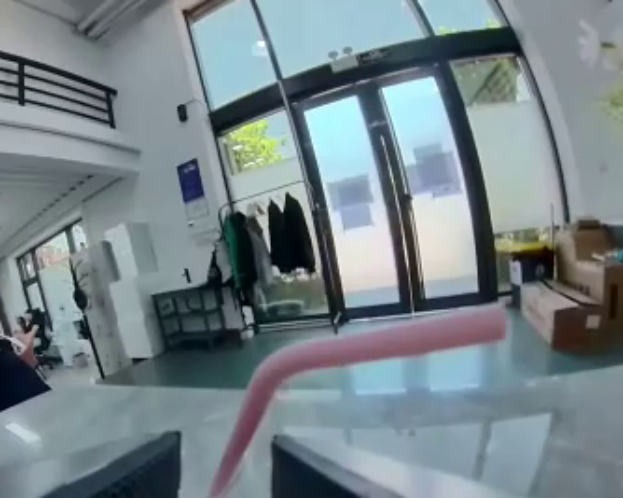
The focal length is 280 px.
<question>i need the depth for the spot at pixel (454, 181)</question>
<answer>The spot at pixel (454, 181) sits about 280.7 centimetres away.</answer>
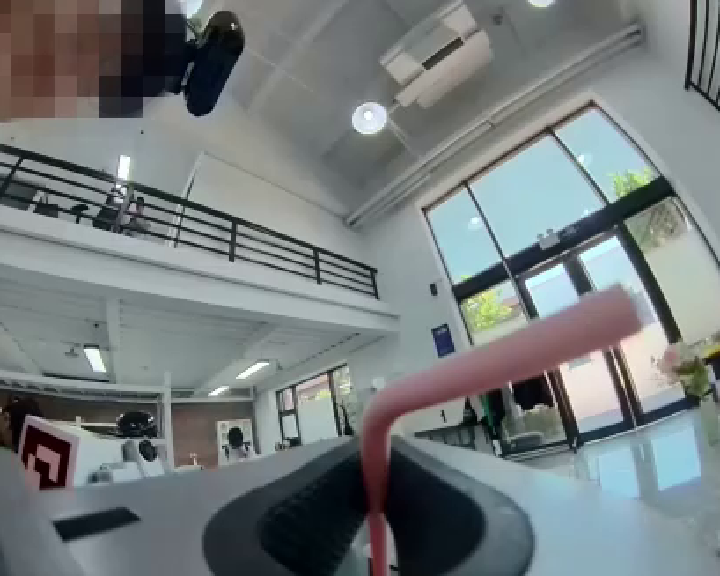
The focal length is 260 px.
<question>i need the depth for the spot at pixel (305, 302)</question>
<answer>The spot at pixel (305, 302) sits about 332.5 centimetres away.</answer>
